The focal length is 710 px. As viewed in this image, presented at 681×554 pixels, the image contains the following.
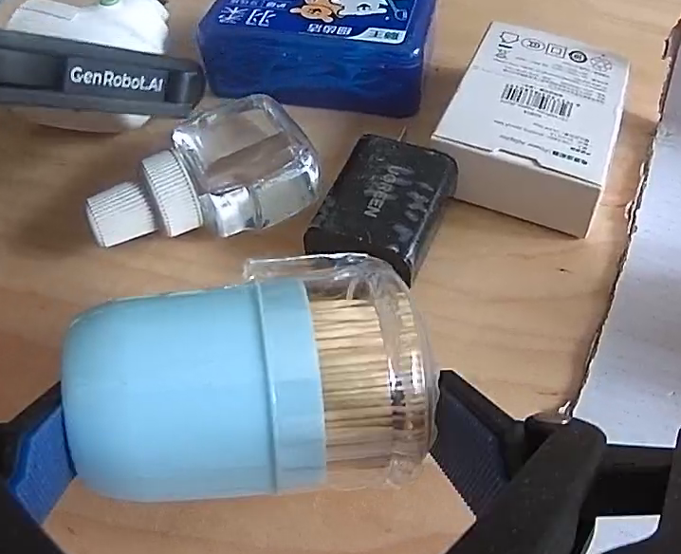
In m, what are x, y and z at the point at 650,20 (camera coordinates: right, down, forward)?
(0.148, -0.115, 0.294)

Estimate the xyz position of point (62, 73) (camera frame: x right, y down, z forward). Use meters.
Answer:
(-0.066, -0.048, 0.155)

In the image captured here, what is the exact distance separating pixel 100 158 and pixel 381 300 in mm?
173

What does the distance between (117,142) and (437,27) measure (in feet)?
0.477

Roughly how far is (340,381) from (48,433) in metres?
0.047

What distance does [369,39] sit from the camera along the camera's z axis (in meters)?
0.240

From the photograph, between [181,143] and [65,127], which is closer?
[181,143]

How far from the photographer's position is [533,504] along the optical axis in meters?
0.077

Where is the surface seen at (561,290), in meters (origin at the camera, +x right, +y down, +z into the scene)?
(0.067, 0.005, 0.208)

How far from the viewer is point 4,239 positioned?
0.232m

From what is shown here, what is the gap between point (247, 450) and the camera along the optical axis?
11.0cm

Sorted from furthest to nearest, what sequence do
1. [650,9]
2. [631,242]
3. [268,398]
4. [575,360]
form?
[650,9]
[631,242]
[575,360]
[268,398]

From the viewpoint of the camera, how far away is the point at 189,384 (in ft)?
0.355

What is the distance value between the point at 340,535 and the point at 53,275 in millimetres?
126

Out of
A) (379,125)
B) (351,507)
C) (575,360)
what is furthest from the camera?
(379,125)

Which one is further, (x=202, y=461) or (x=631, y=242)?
(x=631, y=242)

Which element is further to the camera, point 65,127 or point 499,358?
point 65,127

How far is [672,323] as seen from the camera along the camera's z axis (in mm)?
196

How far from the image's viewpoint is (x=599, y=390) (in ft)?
0.610

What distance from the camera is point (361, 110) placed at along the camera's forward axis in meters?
0.258

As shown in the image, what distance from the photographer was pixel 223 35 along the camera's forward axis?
0.823 feet

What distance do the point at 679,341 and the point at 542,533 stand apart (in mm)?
145
